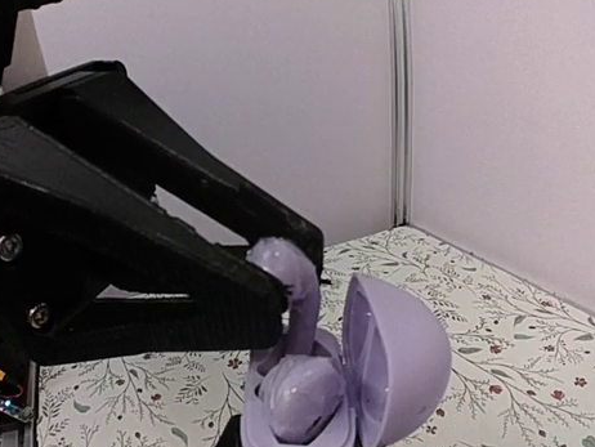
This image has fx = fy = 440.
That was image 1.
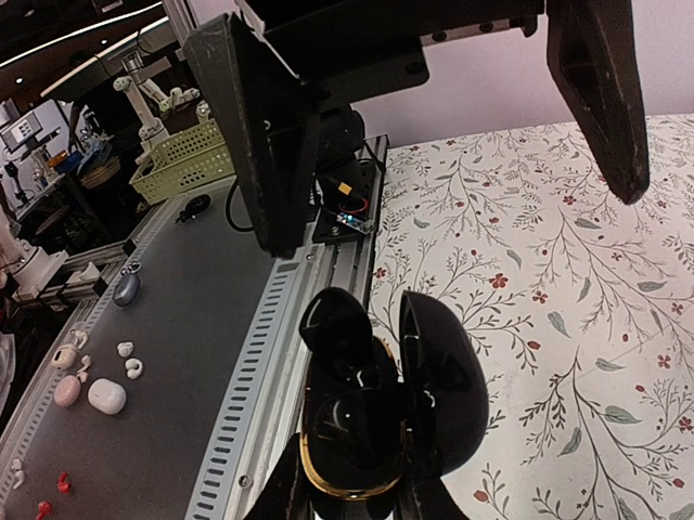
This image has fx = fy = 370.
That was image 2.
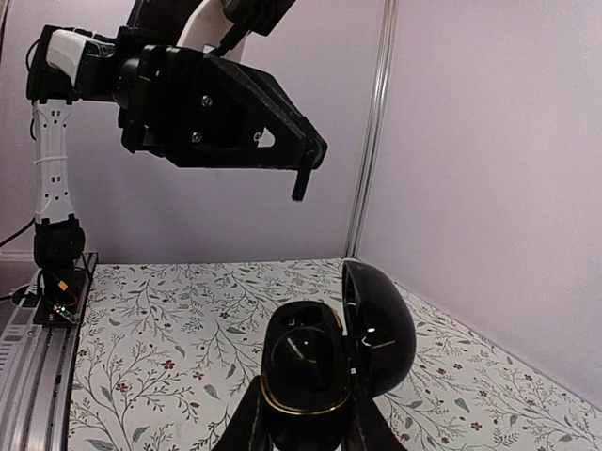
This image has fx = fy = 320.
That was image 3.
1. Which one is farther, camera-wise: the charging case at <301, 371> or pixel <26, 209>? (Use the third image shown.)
Pixel <26, 209>.
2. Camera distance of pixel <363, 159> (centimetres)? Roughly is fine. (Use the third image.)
94 cm.
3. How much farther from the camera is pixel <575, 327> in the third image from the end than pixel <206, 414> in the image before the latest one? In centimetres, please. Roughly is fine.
18 cm.
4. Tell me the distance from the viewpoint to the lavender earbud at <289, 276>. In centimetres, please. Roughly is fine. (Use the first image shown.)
8 cm.
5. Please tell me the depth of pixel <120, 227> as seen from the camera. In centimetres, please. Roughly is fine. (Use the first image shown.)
7 cm.
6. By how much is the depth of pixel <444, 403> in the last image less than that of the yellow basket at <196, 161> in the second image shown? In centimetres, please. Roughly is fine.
39 cm.
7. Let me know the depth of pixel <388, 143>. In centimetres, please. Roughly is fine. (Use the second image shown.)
67 cm.
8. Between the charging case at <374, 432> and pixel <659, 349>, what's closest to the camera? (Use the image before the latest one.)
The charging case at <374, 432>.
